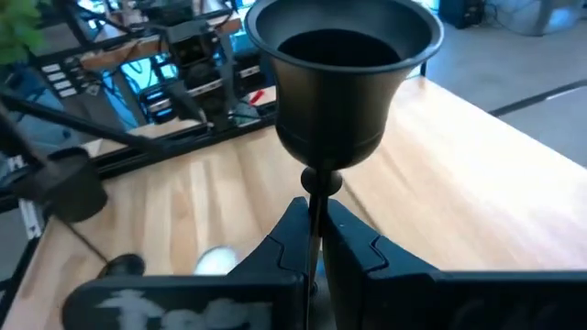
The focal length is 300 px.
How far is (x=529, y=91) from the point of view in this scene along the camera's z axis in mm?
2004

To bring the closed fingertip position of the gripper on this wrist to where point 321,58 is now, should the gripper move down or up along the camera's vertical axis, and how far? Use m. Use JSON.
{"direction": "up", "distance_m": 0.052}

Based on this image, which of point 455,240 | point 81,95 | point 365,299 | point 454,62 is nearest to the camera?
point 365,299

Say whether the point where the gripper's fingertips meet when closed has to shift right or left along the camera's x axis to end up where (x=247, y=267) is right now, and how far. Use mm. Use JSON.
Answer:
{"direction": "left", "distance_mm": 20}

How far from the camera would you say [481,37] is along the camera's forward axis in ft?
8.96

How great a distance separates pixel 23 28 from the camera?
0.38 metres

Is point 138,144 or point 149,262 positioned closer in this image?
point 149,262

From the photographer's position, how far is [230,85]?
434mm

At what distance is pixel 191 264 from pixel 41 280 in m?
0.24

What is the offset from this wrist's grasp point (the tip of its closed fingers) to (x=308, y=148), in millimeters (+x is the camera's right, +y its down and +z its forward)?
(-6, -23, -27)

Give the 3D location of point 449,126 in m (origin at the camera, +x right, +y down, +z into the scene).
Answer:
(0.181, -0.042, 0.341)

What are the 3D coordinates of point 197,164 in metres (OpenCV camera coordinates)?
(-0.193, 0.002, 0.611)

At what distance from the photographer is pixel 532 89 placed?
2.02 m

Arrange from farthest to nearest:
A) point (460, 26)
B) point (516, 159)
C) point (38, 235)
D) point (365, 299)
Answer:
point (460, 26), point (38, 235), point (516, 159), point (365, 299)

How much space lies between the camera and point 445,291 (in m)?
0.04

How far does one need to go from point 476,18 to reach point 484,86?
1.23m

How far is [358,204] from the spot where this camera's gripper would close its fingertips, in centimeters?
19.2

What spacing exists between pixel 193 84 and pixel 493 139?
38.0cm

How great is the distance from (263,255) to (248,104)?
639mm

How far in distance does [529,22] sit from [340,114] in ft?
11.85

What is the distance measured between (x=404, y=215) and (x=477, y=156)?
0.365 ft

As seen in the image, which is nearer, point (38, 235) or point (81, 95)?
point (38, 235)

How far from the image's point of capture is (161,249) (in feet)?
1.51

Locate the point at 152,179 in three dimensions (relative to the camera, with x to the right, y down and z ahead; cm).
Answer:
(-28.0, 3.1, 59.8)

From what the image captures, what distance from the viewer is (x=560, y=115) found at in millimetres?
1778

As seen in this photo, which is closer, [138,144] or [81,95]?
[138,144]

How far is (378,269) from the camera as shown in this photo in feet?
0.20
